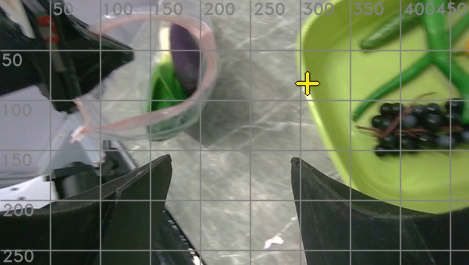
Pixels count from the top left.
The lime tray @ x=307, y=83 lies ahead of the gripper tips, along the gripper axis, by 15.3 cm.
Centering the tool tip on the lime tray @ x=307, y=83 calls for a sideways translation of 9.0 cm right.
